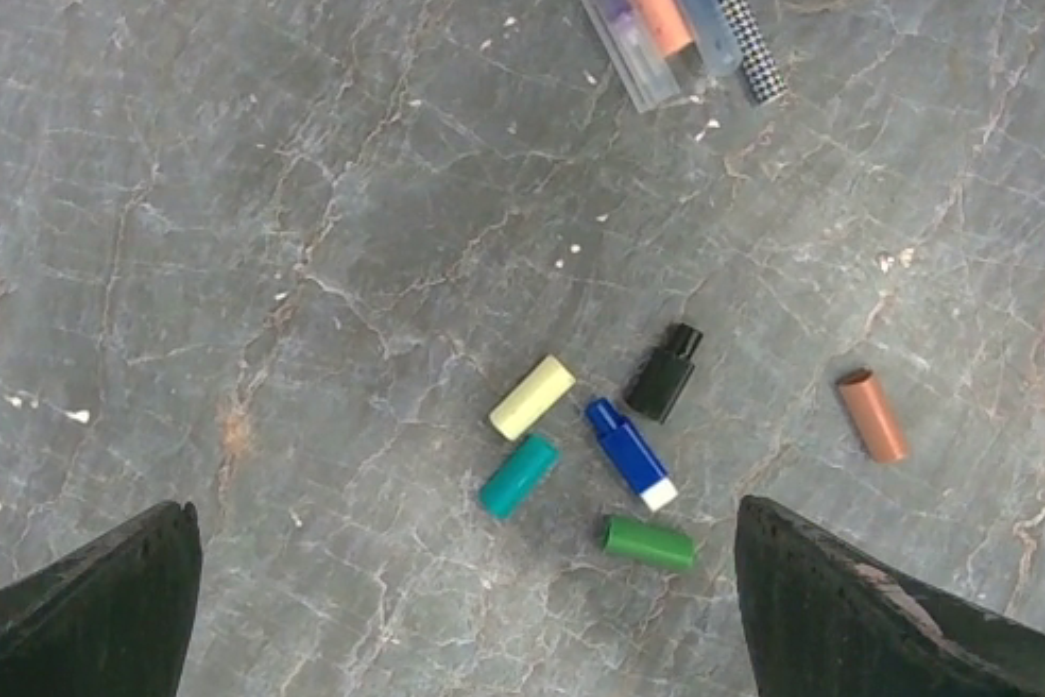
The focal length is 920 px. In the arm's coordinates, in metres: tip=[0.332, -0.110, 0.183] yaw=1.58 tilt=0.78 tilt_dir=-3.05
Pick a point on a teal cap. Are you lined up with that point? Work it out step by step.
Teal cap: at (532, 457)
Where the gripper would land if lowered vertically: (507, 406)
Offset right in the picture ~ 0.008 m
Offset up in the picture ~ -0.017 m
Picture right, in the arm's axes = (cos(yaw), sin(yaw)) = (cos(1.58), sin(1.58)) = (-0.009, 1.000)
Picture up, in the arm's axes = (-sin(yaw), cos(yaw)) = (-1.000, -0.009)
Move = offset right * picture right + offset up * picture up = 0.008 * (-0.009, 1.000) + (-0.017) * (-1.000, -0.009) = (0.017, 0.008) m
New position = tip + move = (0.332, -0.110) + (0.017, 0.008) = (0.349, -0.102) m
Length of the move = sqrt(0.017**2 + 0.008**2) = 0.019 m
Lined up (within 0.02 m)? 0.019 < 0.02, so yes
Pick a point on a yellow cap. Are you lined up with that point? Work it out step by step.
Yellow cap: at (544, 383)
Where the gripper would land if lowered vertically: (507, 406)
Offset right in the picture ~ 0.012 m
Offset up in the picture ~ 0.008 m
Picture right, in the arm's axes = (cos(yaw), sin(yaw)) = (cos(1.58), sin(1.58)) = (-0.009, 1.000)
Picture up, in the arm's axes = (-sin(yaw), cos(yaw)) = (-1.000, -0.009)
Move = offset right * picture right + offset up * picture up = 0.012 * (-0.009, 1.000) + 0.008 * (-1.000, -0.009) = (-0.008, 0.012) m
New position = tip + move = (0.332, -0.110) + (-0.008, 0.012) = (0.324, -0.098) m
Length of the move = sqrt((-0.008)**2 + 0.012**2) = 0.014 m
Lined up (within 0.02 m)? 0.014 < 0.02, so yes
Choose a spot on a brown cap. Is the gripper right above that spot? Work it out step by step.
Brown cap: at (863, 398)
Where the gripper would land if lowered vertically: (507, 406)
Offset right in the picture ~ 0.118 m
Offset up in the picture ~ 0.003 m
Picture right, in the arm's axes = (cos(yaw), sin(yaw)) = (cos(1.58), sin(1.58)) = (-0.009, 1.000)
Picture up, in the arm's axes = (-sin(yaw), cos(yaw)) = (-1.000, -0.009)
Move = offset right * picture right + offset up * picture up = 0.118 * (-0.009, 1.000) + 0.003 * (-1.000, -0.009) = (-0.004, 0.118) m
New position = tip + move = (0.332, -0.110) + (-0.004, 0.118) = (0.328, 0.008) m
Length of the move = sqrt((-0.004)**2 + 0.118**2) = 0.118 m
Lined up (within 0.02 m)? 0.118 >= 0.02, so no
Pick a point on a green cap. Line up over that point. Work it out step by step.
Green cap: at (638, 538)
Where the gripper would land if lowered vertically: (507, 406)
Offset right in the picture ~ 0.045 m
Offset up in the picture ~ -0.045 m
Picture right, in the arm's axes = (cos(yaw), sin(yaw)) = (cos(1.58), sin(1.58)) = (-0.009, 1.000)
Picture up, in the arm's axes = (-sin(yaw), cos(yaw)) = (-1.000, -0.009)
Move = offset right * picture right + offset up * picture up = 0.045 * (-0.009, 1.000) + (-0.045) * (-1.000, -0.009) = (0.045, 0.045) m
New position = tip + move = (0.332, -0.110) + (0.045, 0.045) = (0.377, -0.065) m
Length of the move = sqrt(0.045**2 + 0.045**2) = 0.064 m
Lined up before moving (within 0.02 m)? 0.064 >= 0.02, so no
